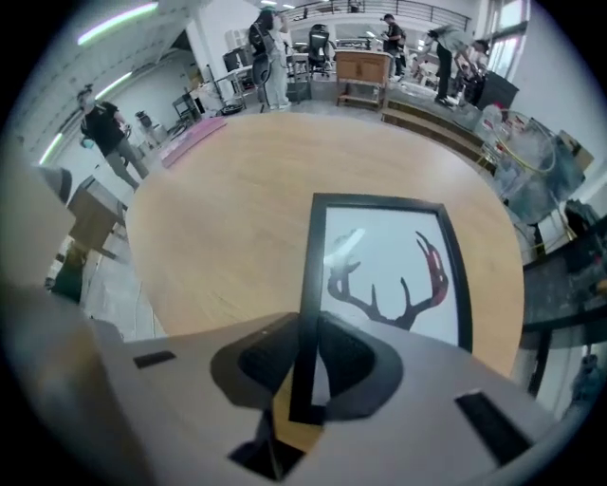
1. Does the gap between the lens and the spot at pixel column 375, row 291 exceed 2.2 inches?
yep
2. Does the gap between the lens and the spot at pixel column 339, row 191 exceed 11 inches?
nope
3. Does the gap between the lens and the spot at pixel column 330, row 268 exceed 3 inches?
yep
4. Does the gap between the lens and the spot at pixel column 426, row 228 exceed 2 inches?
yep
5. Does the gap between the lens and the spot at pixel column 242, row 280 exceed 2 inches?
yep
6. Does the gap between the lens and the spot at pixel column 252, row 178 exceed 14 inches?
nope
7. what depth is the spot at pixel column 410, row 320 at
4.1 inches
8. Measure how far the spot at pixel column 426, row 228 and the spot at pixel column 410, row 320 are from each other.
3.8 inches
